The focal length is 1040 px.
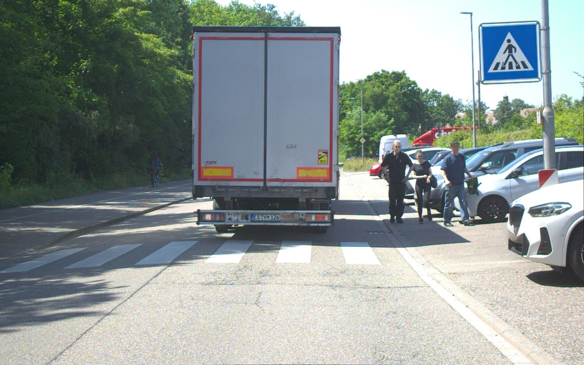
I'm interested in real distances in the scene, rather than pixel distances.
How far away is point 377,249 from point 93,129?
96.6 ft

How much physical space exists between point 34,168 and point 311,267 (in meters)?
24.5

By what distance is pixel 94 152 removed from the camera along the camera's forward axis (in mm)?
48039

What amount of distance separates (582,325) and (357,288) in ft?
12.2

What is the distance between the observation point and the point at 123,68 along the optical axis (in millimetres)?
47212

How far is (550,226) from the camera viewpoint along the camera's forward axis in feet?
37.2

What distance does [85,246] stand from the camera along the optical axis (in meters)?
19.5

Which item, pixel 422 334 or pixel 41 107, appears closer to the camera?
pixel 422 334

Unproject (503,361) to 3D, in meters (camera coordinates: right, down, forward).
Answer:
(1.60, 1.36, 7.81)

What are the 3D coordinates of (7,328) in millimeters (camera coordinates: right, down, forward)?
(-2593, 1369, 9556)

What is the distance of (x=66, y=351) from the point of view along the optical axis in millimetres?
8219

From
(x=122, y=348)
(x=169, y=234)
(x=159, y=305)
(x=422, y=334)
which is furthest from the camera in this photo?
(x=169, y=234)

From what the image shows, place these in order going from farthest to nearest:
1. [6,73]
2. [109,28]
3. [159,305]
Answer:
[109,28], [6,73], [159,305]

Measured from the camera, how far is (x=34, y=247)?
19.5 m

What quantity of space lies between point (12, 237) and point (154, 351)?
44.2 feet

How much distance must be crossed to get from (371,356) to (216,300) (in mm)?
3298

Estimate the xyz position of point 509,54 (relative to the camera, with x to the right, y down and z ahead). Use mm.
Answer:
(2951, -1663, 14045)

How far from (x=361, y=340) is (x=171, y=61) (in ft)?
176

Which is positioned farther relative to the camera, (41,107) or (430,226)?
(41,107)

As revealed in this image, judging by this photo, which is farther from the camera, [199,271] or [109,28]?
[109,28]

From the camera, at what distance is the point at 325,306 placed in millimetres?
10577

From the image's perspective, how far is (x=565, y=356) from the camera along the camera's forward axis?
25.3 ft

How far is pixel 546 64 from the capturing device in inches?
550
